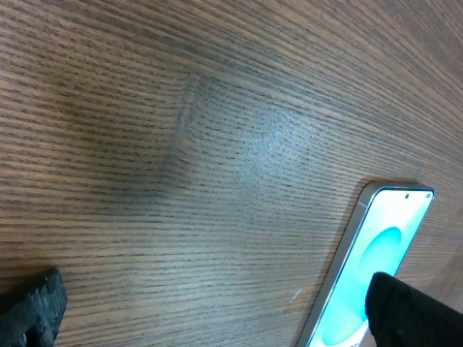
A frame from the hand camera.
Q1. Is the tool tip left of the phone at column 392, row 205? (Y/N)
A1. Y

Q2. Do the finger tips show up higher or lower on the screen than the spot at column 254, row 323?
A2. The finger tips are higher in the frame.

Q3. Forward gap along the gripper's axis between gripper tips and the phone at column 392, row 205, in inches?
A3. The forward offset of the phone at column 392, row 205 from the gripper's fingertips along the gripper's pointing direction is 3.3 inches.

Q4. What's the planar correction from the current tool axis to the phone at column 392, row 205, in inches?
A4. To line the gripper up with the phone at column 392, row 205 in its own frame, it should move 3.9 inches to the right and 0.9 inches down.

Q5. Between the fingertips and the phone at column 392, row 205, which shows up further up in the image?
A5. In the image, the phone at column 392, row 205 appears further up.

